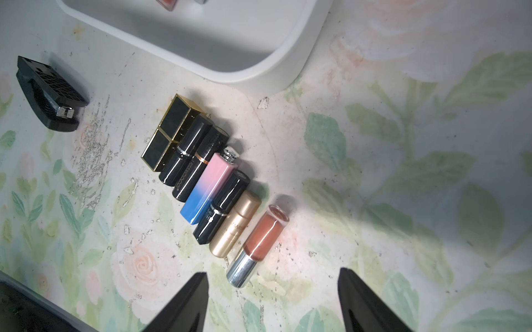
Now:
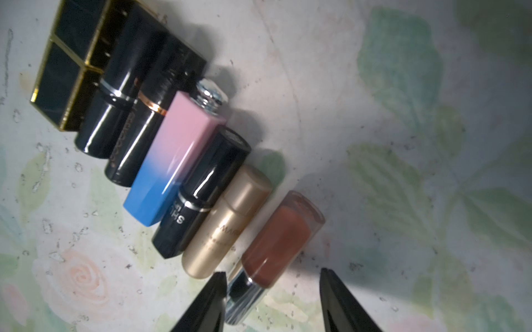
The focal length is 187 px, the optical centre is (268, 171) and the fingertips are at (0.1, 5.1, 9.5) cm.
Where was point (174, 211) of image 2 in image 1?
[208, 214]
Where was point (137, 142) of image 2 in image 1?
[192, 177]
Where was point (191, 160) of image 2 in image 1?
[218, 187]
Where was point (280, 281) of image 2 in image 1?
[266, 262]
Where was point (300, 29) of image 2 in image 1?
[276, 121]
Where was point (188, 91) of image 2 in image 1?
[219, 152]
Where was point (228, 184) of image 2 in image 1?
[237, 200]
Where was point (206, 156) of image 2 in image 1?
[226, 185]
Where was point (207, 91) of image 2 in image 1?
[228, 152]
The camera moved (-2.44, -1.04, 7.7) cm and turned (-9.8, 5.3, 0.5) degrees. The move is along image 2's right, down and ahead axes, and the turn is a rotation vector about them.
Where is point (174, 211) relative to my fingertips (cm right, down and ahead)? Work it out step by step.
Same point in image 1: (208, 214)
Lens distortion: small, but non-square pixels can throw off triangulation
Estimated depth ≈ 9.7 cm
Right of the camera ≈ -4.8 cm
Down from the camera ≈ 1.9 cm
Offset = (right, down, depth) - fingertips = (-4.8, 1.9, 9.7) - (0.1, 5.1, 9.5) = (-4.9, -3.2, 0.2) cm
Would the fingertips close on that exact spot? no
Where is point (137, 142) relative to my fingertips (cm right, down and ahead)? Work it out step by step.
Same point in image 1: (192, 177)
Lens distortion: small
Without the rotation = (192, 177) rotated by (9.8, -5.3, -0.5) degrees = (170, 145)
Parallax in x = 170 - 137 = 33 px
Pixels from centre = 170 - 268 = -98 px
Depth = (focal length · move right - pixels from centre · move ahead) / parallax = (187 · (-2.44) - (-98) · 7.7) / 33 = (-456.28 - (-754.6)) / 33 = 298.32 / 33 = 9.0 cm
Right of the camera = (x - centre x) · depth / focal length = (137 - 268) · 9.0 / 187 = -6.3 cm
Down from the camera = (y - centre y) · depth / focal length = (142 - 171) · 9.0 / 187 = -1.4 cm
Offset = (right, down, depth) - fingertips = (-6.3, -1.4, 9.0) - (0.1, 5.1, 9.5) = (-6.4, -6.5, -0.5) cm
Would the fingertips close on that exact spot? no
